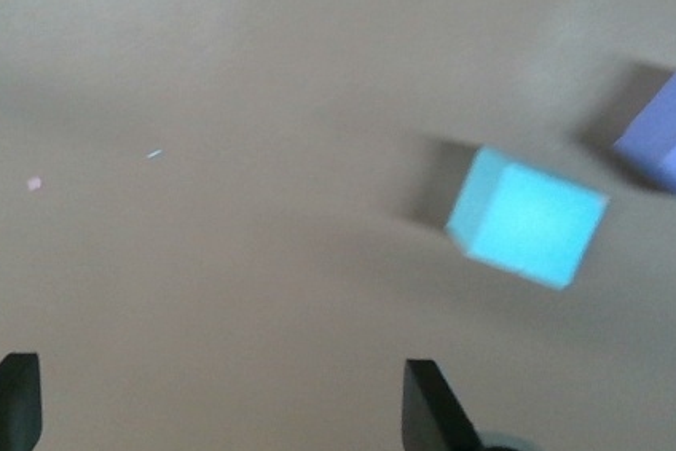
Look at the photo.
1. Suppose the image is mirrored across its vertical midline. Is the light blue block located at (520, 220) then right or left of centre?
Left
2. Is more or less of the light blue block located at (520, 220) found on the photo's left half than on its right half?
Less
